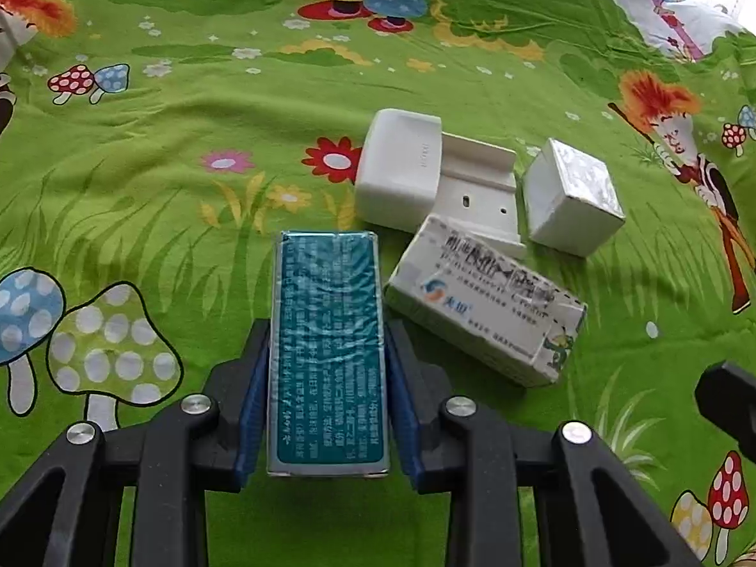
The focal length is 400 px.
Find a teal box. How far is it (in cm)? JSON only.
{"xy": [326, 348], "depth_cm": 9.9}
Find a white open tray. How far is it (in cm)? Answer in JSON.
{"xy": [474, 195], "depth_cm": 18.9}
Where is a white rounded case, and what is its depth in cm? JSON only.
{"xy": [400, 169], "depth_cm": 16.4}
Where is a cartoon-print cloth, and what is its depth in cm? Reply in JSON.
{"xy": [141, 182], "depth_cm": 17.8}
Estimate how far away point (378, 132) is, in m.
0.177
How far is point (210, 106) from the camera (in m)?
0.214
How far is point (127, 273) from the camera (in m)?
0.147
